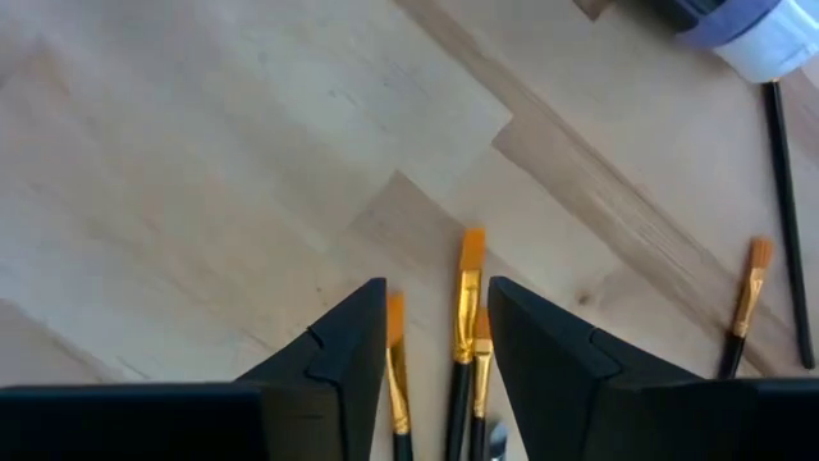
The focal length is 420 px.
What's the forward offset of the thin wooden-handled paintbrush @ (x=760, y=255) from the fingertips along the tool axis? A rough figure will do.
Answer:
6 cm
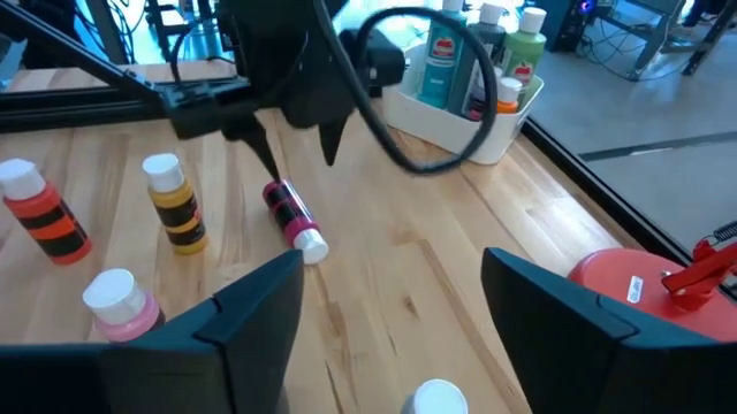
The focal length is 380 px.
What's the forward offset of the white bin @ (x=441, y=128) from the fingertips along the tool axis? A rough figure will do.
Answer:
40 cm
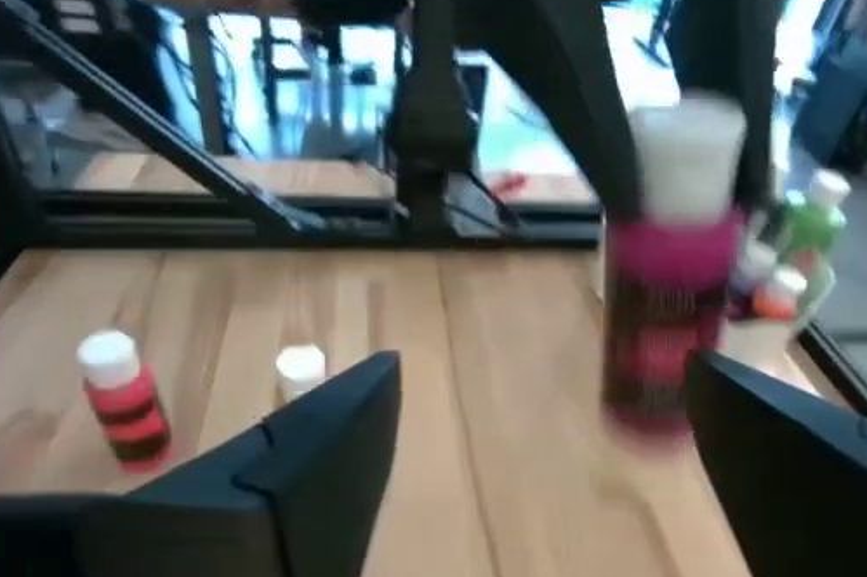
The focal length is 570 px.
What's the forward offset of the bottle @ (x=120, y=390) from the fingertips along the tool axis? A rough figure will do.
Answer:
18 cm
